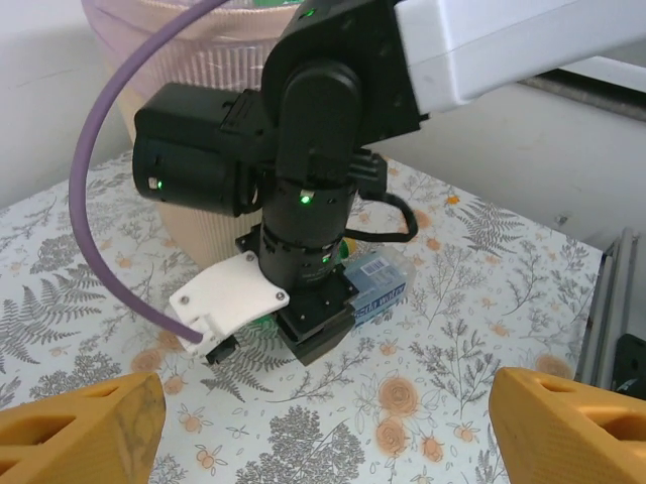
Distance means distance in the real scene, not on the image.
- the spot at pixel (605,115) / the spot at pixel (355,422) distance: 591mm
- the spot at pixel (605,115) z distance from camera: 603mm
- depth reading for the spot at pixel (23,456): 59mm
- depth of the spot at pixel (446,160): 800mm
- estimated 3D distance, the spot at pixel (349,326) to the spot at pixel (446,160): 579mm
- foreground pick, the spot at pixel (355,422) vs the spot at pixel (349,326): the spot at pixel (349,326)
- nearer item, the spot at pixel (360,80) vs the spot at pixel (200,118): the spot at pixel (360,80)
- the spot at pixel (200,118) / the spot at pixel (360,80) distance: 90mm
